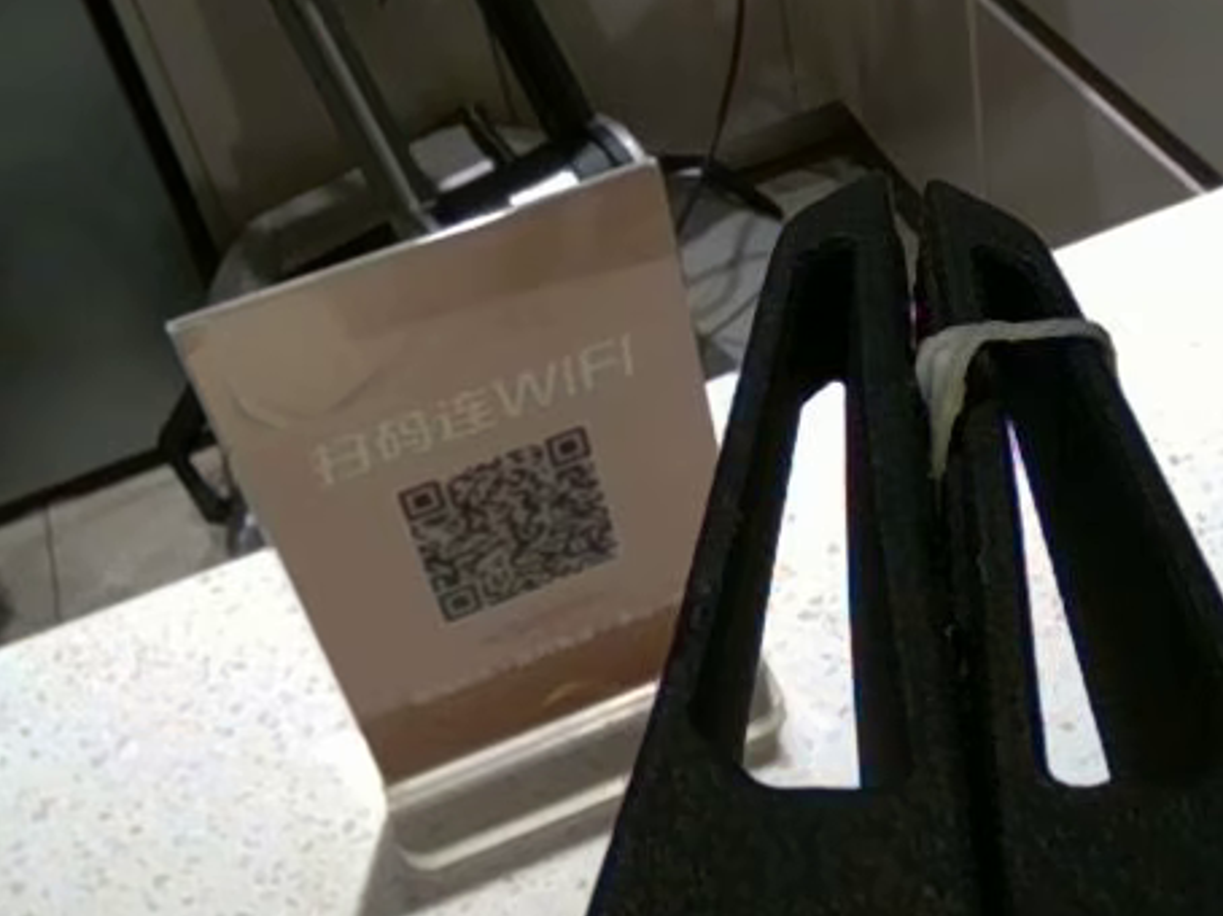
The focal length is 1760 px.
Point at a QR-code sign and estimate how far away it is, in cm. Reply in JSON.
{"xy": [507, 524], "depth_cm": 40.3}
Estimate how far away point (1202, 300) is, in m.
0.541
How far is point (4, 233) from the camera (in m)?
1.607
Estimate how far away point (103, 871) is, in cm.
44.2
